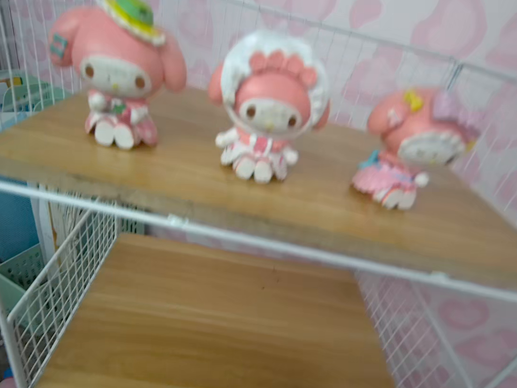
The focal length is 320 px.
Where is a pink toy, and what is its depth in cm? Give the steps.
Location: (427, 129)
Opposite edges: (368, 117), (437, 164)
Span in pixels = sqrt((437 - 368)**2 + (164 - 117)**2) = 83 px
Actual span ~ 4.0 cm
Distance = focal length * actual span / span in pixels = 320 * 4.0 / 83 = 15.4 cm
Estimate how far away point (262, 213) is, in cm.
14.4
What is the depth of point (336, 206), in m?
0.164
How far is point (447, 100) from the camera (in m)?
0.146
